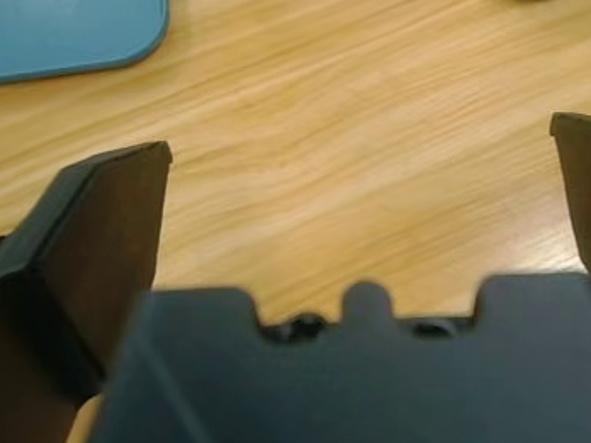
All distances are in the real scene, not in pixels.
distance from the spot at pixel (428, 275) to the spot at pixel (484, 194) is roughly 5.9 cm
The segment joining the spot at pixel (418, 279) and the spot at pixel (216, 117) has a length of 15.7 cm.
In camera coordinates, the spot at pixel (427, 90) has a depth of 30.3 cm.
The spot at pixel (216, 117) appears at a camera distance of 31.6 cm.
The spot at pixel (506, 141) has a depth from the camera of 29.1 cm.
